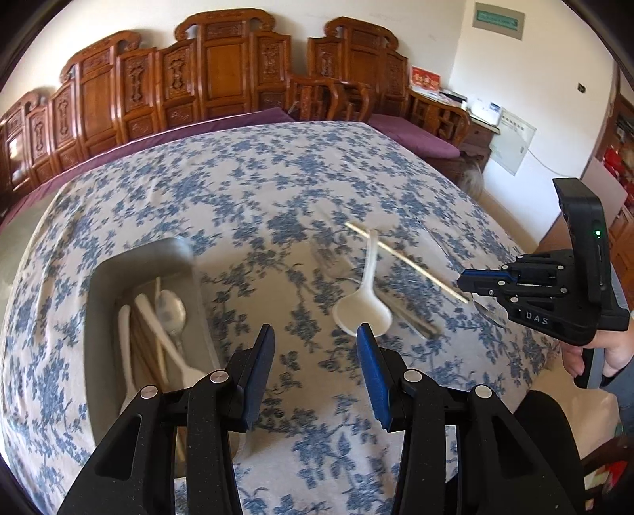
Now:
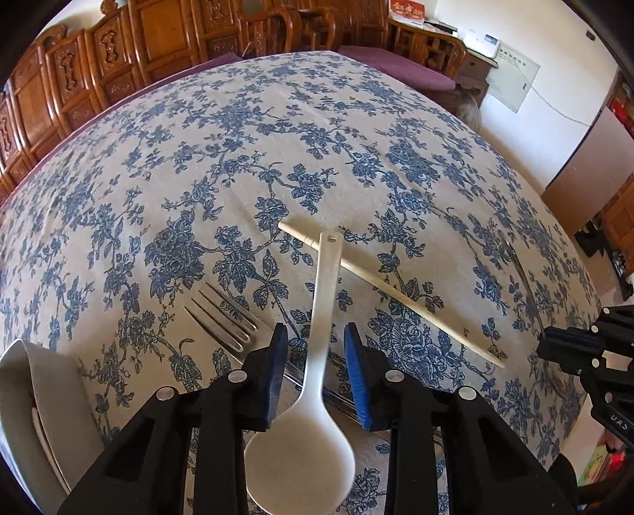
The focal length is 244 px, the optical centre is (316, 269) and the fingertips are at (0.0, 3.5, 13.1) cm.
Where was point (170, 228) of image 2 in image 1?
[282, 215]
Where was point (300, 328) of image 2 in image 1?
[359, 264]
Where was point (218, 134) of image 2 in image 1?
[301, 174]
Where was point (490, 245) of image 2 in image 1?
[458, 248]
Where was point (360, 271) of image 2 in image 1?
[386, 247]
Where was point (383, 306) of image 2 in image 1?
[397, 262]
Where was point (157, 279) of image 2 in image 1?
[277, 236]
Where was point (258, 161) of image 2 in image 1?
[329, 193]
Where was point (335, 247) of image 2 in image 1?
[375, 236]
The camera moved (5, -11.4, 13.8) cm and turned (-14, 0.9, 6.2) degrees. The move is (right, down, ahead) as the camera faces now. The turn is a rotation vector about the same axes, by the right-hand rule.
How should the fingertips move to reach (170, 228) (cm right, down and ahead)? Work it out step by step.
Same point in image 1: (282, 215)
Lens distortion: too large to triangulate
Depth ≈ 16.4 cm
Right of the camera ≈ -11.4 cm
Down from the camera ≈ -3.2 cm
From the fingertips = (right, down, depth) − fingertips = (-11.4, -3.2, 16.4) − (0.0, 3.5, 13.1) = (-11.4, -6.7, 3.3) cm
Between the fingers? no
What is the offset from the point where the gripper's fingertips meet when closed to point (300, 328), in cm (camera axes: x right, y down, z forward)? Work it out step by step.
Same point in image 1: (359, 264)
Lens distortion: small
With the camera's turn undone = (359, 264) rotated by (14, -0.9, -6.2) degrees = (352, 198)
Parallax in y = 198 − 328 = -130 px
Pixels from centre = 198 − 269 = -71 px
Depth = (focal length × move down − pixels from centre × move ahead) / parallax = (244 × (-11.4) − (-71) × 13.8) / (-130) = (-2781.6 − (-979.8)) / (-130) = -1801.8 / (-130) = 13.9 cm
Right of the camera = (x − centre x) × depth / focal length = (300 − 316) × 13.9 / 244 = -0.9 cm
Down from the camera = (y − centre y) × depth / focal length = (328 − 269) × 13.9 / 244 = 3.4 cm
From the fingertips = (right, down, depth) − fingertips = (-0.9, 3.4, 13.9) − (0.0, 3.5, 13.1) = (-0.9, -0.1, 0.8) cm
Between the fingers? maybe
